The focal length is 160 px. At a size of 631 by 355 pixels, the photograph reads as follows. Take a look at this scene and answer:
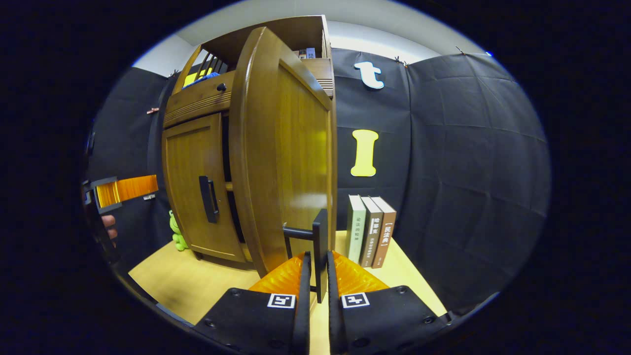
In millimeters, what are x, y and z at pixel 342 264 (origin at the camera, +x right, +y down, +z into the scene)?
(21, 75, 110)

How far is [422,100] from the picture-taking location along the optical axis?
2.489 ft

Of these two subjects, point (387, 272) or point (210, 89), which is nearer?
point (210, 89)

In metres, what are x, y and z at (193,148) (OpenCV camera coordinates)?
(-0.343, -0.103, 0.333)

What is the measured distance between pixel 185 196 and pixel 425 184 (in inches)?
47.11

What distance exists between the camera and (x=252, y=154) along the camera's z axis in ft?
0.332

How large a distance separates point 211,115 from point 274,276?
0.431 meters

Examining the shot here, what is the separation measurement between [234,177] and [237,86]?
2.98 inches

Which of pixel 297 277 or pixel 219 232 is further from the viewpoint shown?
pixel 219 232

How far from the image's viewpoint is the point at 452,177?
0.644 m

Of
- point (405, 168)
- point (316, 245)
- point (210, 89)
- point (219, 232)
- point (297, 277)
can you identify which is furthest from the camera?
point (405, 168)

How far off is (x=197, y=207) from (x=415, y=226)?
1.200 metres

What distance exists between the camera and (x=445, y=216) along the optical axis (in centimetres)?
67.5

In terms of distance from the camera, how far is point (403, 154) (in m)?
0.938

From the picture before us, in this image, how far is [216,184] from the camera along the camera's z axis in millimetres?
363

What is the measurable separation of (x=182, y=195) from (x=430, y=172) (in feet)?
3.977

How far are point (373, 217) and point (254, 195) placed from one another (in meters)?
0.425

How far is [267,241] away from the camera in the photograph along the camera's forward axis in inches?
4.58

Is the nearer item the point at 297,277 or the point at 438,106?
the point at 297,277

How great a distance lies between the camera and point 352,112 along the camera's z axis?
84.1 cm

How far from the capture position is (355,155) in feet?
2.983

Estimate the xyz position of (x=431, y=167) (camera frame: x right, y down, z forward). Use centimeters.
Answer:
(70.6, -9.7, 78.8)

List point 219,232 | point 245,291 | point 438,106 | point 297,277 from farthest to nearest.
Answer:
point 438,106 → point 219,232 → point 297,277 → point 245,291
